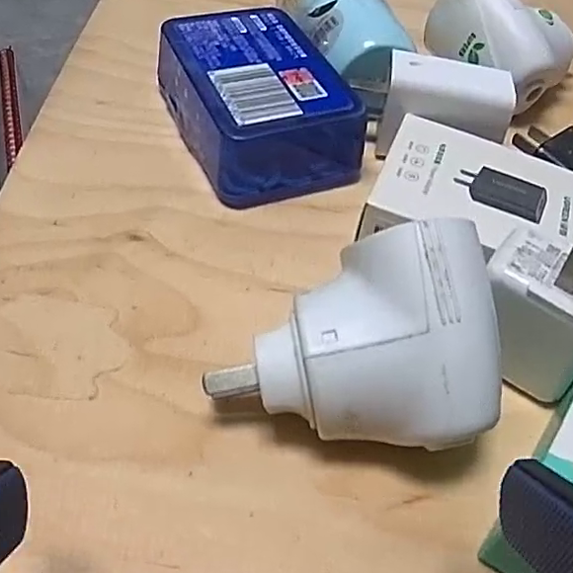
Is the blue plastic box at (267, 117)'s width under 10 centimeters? yes
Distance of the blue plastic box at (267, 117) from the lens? 23 centimeters
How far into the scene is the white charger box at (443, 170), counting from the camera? 23 centimeters
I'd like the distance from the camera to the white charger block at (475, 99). 24 centimeters
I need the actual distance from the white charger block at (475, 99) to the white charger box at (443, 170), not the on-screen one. 4 centimeters
